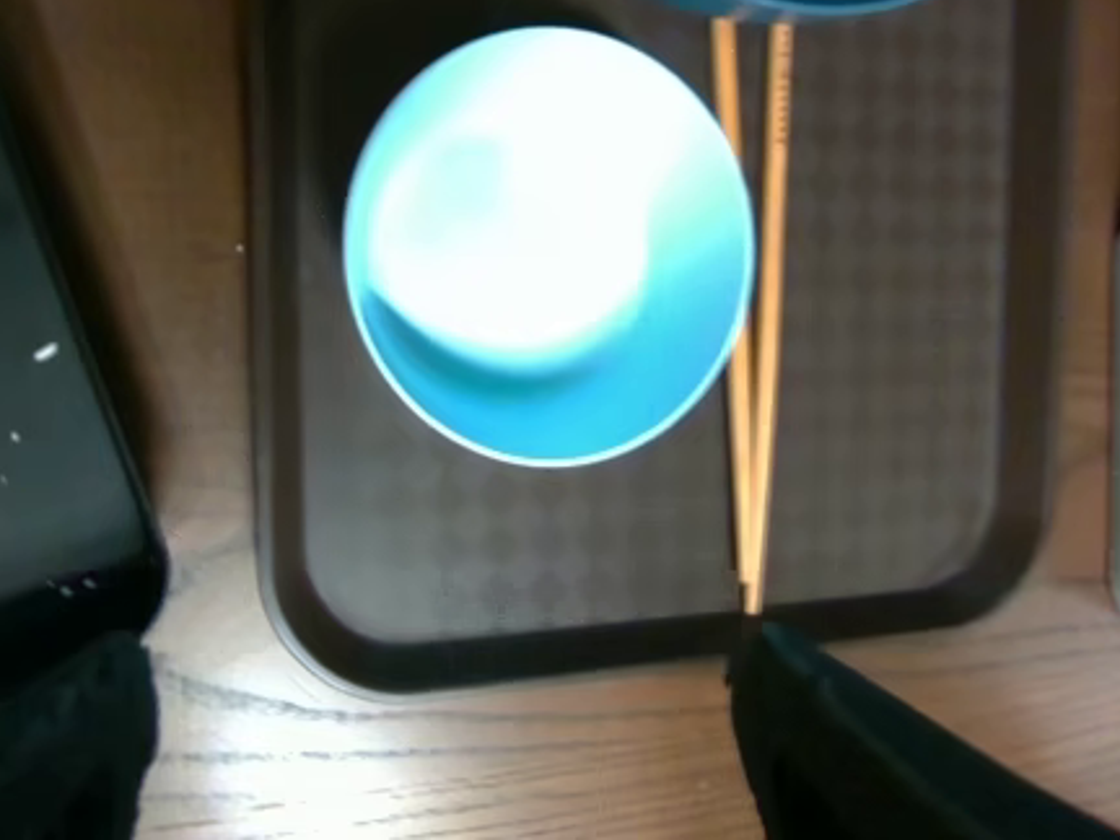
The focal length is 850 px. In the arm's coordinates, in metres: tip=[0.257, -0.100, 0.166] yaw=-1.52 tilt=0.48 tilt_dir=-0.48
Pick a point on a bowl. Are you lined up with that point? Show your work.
Bowl: at (548, 213)
Going straight down, the gripper lands at: (290, 460)
Offset right in the image ≈ 0.083 m
Offset up in the image ≈ 0.079 m
Image right, in the arm's axes = (cos(yaw), sin(yaw)) = (cos(-1.52), sin(-1.52)) = (0.051, -0.999)
Image up, in the arm's axes = (-sin(yaw), cos(yaw)) = (0.999, 0.051)
Move = offset right × image right + offset up × image up = 0.083 × (0.051, -0.999) + 0.079 × (0.999, 0.051) = (0.083, -0.079) m
Goal = tip + move = (0.257, -0.100) + (0.083, -0.079) = (0.340, -0.179) m
Length of the move = √(0.083² + (-0.079)²) = 0.115 m
Lined up (within 0.02 m)? 0.115 ≥ 0.02, so no
